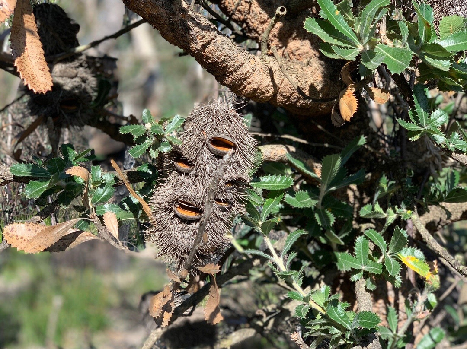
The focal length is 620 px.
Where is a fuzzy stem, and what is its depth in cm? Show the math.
Location: (284, 268)
Edges: (263, 236), (322, 313)
Span in pixels = √((322 − 263)² + (313 − 236)²) = 97 px
Real span ≈ 8.8 cm
Depth = focal length × real span ÷ span in pixels = 620 × 8.8 ÷ 97 = 56.2 cm
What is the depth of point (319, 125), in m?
0.676
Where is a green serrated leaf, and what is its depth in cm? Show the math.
Location: (327, 33)
Edges: (305, 20), (354, 46)
Span in pixels = √((354 − 305)² + (46 − 20)²) = 55 px
Real span ≈ 4.7 cm
Depth = focal length × real span ÷ span in pixels = 620 × 4.7 ÷ 55 = 53.0 cm
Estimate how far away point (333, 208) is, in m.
0.640
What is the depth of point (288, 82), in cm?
60.4
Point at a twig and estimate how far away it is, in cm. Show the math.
Location: (206, 212)
Edges: (183, 278), (228, 151)
Span in pixels = √((228 − 183)² + (278 − 151)²) = 135 px
Real span ≈ 10.2 cm
Depth = focal length × real span ÷ span in pixels = 620 × 10.2 ÷ 135 = 46.8 cm
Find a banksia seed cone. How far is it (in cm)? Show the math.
Location: (196, 185)
Edges: (174, 269), (228, 106)
Span in pixels = √((228 − 174)² + (269 − 106)²) = 172 px
Real span ≈ 13.8 cm
Depth = focal length × real span ÷ span in pixels = 620 × 13.8 ÷ 172 = 49.7 cm
